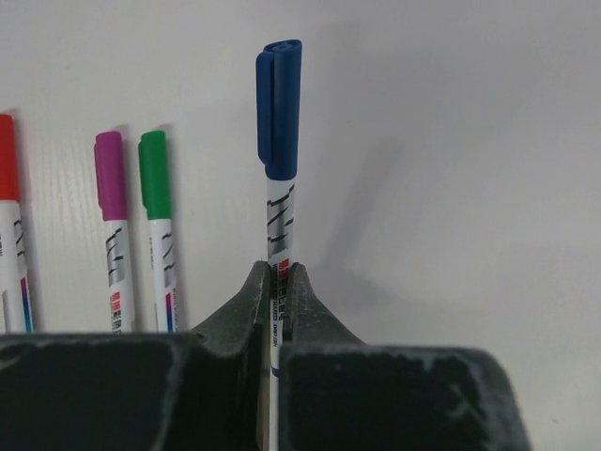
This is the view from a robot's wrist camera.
**Question:** Work out which of the spot at (230, 365) and the blue cap seen at (279, 108) is closer to the camera. Answer in a sentence.
**Answer:** The spot at (230, 365) is nearer.

**Question:** Is the spot at (32, 313) in excess of 9 centimetres from the lens? True or false?
**Answer:** true

**Question:** Tell me how far it is between the spot at (528, 352) and the blue cap seen at (279, 108). [centimeters] Tell me briefly.
**Answer:** approx 17.5 centimetres

**Question:** So how far away from us is the spot at (528, 352) in this picture (centimeters)? Answer in a sentence.
**Answer:** I'd estimate 18.6 centimetres.

**Question:** Range to the spot at (256, 245) (centimeters)? Answer in a sentence.
**Answer:** That's 18.3 centimetres.

**Question:** What depth would a depth sensor at the camera report for the spot at (426, 215) (centimeters)? Tell me briefly.
**Answer:** Roughly 18.7 centimetres.

**Question:** From the viewpoint of this shot, is the spot at (419, 241) under 30 centimetres away? True or false?
**Answer:** true

**Question:** Need depth of the spot at (135, 324) from the camera. [centimeters] Answer in a sentence.
**Answer:** Its depth is about 17.9 centimetres.

